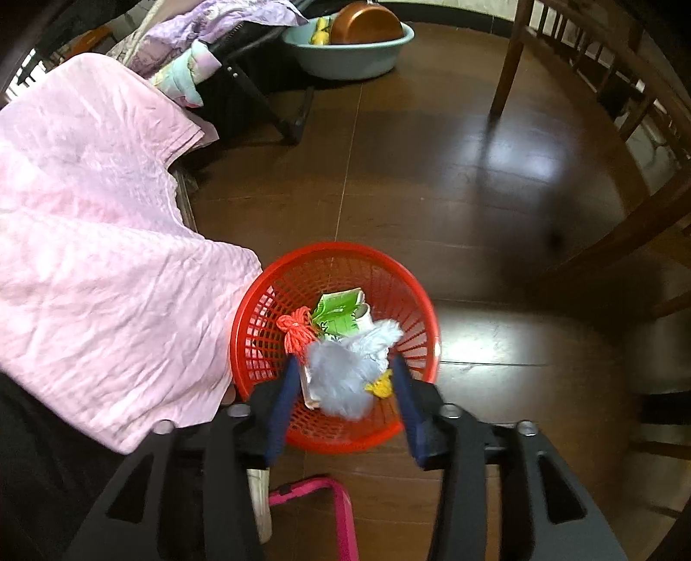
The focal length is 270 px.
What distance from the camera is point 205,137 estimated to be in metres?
0.456

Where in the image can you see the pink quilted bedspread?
(99, 242)

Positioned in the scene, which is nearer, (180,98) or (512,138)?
(180,98)

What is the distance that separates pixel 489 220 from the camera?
43.6cm

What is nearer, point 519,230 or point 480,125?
point 519,230

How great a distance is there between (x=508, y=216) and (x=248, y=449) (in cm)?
53.9

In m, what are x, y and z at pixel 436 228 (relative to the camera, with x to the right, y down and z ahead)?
(0.159, -0.118, 0.446)

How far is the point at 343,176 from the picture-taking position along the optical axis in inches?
19.78

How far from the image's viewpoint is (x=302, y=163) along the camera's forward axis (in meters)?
0.527

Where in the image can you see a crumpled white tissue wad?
(346,371)

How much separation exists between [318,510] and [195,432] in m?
0.427

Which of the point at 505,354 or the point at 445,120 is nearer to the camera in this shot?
the point at 505,354

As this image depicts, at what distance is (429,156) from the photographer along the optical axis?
0.490 metres

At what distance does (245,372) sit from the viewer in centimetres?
25.3

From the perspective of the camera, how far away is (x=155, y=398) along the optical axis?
0.461 ft

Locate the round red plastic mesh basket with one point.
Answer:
[259,311]

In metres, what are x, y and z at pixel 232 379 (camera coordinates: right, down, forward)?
(-0.120, 0.089, 0.249)

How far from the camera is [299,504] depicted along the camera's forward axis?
35.2cm

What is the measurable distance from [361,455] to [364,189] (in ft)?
1.548

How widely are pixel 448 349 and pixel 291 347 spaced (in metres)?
0.242
